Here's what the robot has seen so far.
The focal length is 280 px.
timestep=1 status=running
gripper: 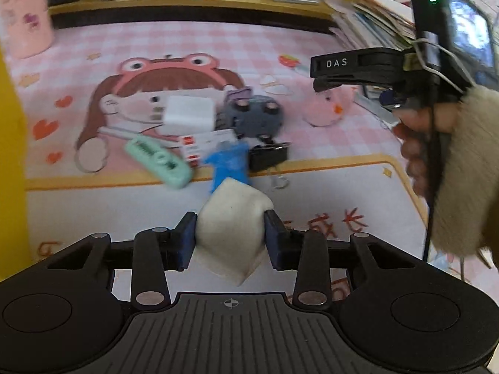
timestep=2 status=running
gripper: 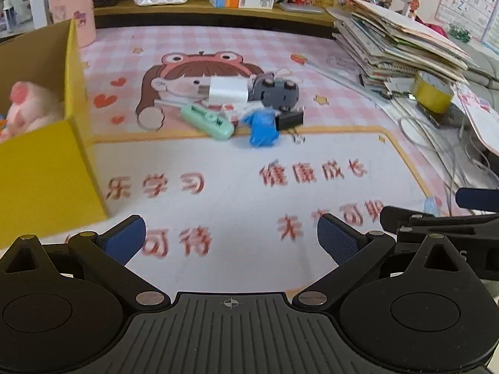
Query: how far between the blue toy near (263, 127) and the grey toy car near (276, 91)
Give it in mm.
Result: 73 millimeters
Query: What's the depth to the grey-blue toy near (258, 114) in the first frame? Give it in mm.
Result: 276 millimeters
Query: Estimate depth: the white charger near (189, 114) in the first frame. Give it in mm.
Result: 274 millimeters
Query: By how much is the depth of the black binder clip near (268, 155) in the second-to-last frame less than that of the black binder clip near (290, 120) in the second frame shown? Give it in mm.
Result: 84 millimeters
